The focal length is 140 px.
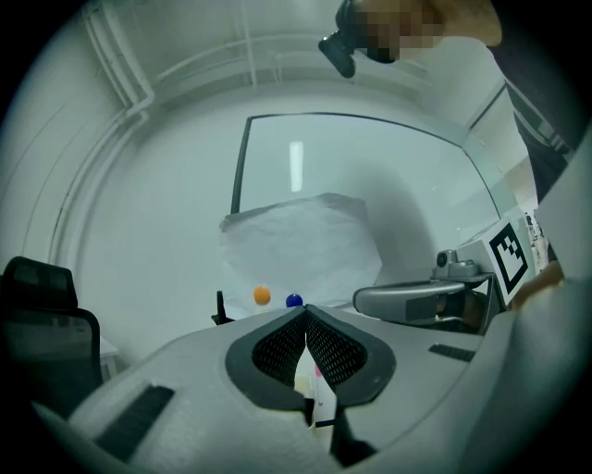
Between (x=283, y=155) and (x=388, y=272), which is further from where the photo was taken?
(x=283, y=155)

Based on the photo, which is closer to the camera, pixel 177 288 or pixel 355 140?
pixel 177 288

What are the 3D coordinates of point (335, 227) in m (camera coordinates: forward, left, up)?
(0.251, -0.068, 0.018)

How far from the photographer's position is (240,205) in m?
0.287

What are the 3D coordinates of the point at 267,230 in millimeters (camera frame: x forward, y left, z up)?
(254, 56, 13)

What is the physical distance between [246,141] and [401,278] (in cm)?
52.5

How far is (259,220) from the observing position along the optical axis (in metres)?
0.256

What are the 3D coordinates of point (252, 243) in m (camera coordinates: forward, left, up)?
(0.250, 0.085, -0.012)

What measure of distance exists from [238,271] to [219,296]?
0.059 metres

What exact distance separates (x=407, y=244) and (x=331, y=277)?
18.7 centimetres

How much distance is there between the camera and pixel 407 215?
280 mm

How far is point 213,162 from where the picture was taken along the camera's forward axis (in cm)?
37.4

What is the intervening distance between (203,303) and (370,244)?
0.359m

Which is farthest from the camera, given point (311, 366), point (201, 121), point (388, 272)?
point (201, 121)

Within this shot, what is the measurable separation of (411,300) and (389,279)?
158 millimetres

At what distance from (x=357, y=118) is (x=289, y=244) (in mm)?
536

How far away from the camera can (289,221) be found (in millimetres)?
255

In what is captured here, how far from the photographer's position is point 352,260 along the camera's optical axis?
0.240 metres

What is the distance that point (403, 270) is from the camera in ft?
0.788

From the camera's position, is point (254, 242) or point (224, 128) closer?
point (254, 242)

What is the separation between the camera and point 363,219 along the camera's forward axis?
0.253 meters

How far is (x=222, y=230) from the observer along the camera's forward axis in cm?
25.7

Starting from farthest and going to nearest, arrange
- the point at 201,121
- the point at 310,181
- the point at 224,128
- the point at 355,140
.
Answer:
the point at 201,121 → the point at 224,128 → the point at 355,140 → the point at 310,181
